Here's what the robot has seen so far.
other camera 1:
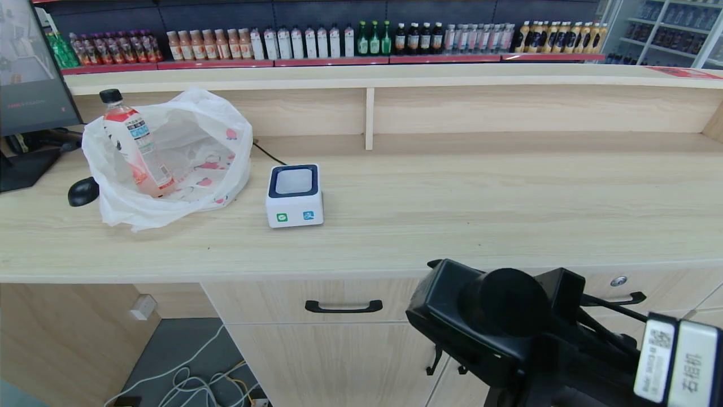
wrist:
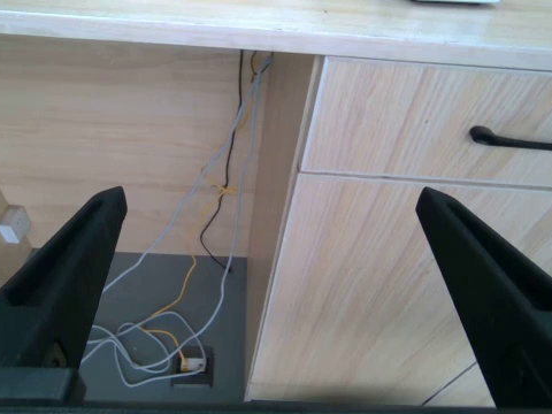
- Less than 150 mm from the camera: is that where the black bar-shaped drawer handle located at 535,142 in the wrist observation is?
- No.
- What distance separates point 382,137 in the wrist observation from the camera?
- It's 389 mm away.
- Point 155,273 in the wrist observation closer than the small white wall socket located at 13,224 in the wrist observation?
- No.
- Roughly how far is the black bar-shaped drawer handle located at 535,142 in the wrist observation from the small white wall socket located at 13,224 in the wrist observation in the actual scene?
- Around 1255 mm.
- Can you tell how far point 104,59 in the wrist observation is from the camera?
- The camera is 843 mm from point 104,59 in the wrist observation.
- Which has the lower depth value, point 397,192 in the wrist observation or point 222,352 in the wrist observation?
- Point 397,192 in the wrist observation, by the look of it.
